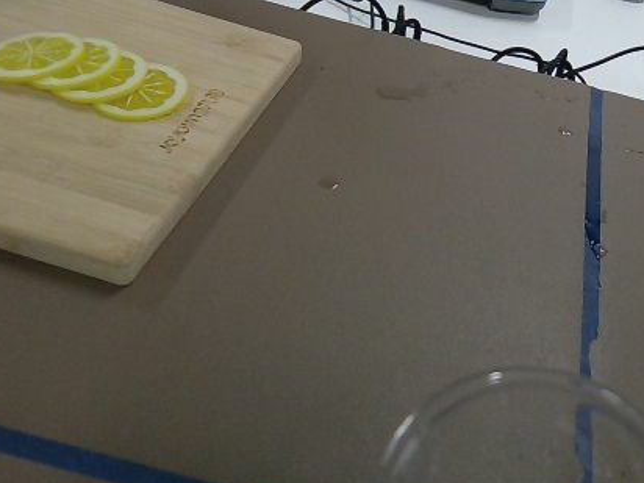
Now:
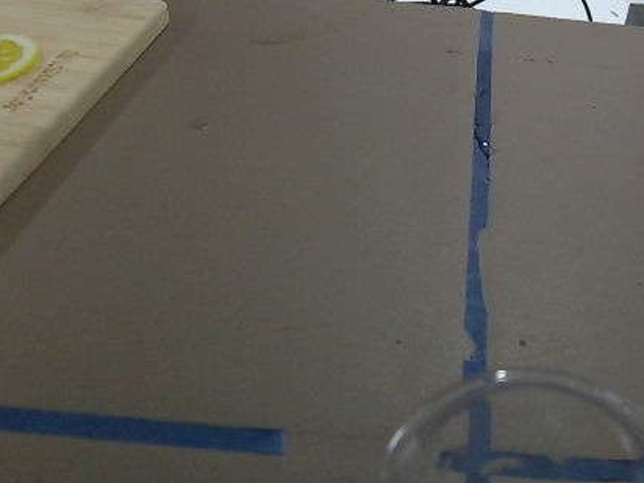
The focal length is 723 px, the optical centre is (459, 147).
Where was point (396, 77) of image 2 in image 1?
[511, 154]
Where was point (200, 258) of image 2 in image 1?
[335, 335]
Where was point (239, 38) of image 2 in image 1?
[365, 89]
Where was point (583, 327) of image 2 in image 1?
out of view
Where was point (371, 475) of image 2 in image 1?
out of view
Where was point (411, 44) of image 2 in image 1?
[525, 118]
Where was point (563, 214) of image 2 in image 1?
out of view
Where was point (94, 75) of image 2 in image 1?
[239, 121]
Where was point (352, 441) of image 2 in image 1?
out of view
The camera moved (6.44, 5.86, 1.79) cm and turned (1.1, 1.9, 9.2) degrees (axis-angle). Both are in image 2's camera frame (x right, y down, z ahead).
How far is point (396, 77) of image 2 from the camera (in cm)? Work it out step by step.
In image 1: (511, 154)
Lens distortion: small
Corrected for the turn = (511, 154) rotated by (-1.1, -1.9, -9.2) degrees = (489, 161)
Shift in x = 489 - 396 = 93 px
Pixels from centre = 489 - 459 = 30 px
Depth = (focal length · move right - pixels from centre · move ahead) / shift = (723 · 6.44 - 30 · 1.79) / 93 = (4656.12 - 53.7) / 93 = 4602.42 / 93 = 49.5 cm
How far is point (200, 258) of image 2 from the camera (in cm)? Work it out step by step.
In image 1: (335, 335)
Lens distortion: small
Corrected for the turn = (335, 335) rotated by (-1.1, -1.9, -9.2) degrees = (343, 371)
Shift in x = 343 - 200 = 143 px
Pixels from centre = 343 - 459 = -116 px
Depth = (focal length · move right - pixels from centre · move ahead) / shift = (723 · 6.44 - (-116) · 1.79) / 143 = (4656.12 - (-207.64)) / 143 = 4863.76 / 143 = 34.0 cm
